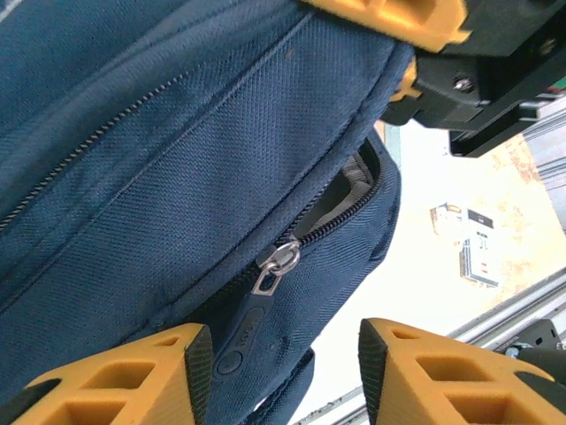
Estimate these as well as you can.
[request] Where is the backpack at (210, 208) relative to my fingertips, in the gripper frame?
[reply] Left 1.9 cm, up 3.5 cm and forward 0.8 cm.
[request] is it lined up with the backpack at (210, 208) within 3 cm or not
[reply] No.
